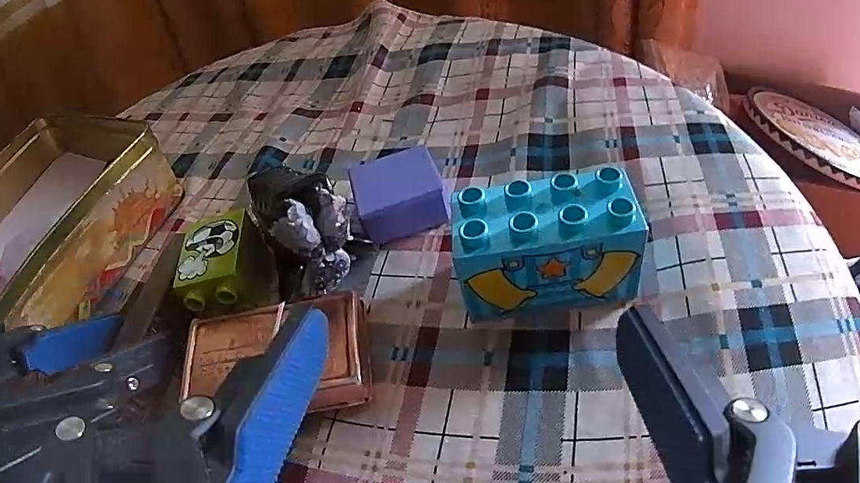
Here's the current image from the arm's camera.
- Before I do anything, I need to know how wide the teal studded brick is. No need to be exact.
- 62 mm
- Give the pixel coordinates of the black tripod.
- not in view
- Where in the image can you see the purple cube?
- (399, 192)
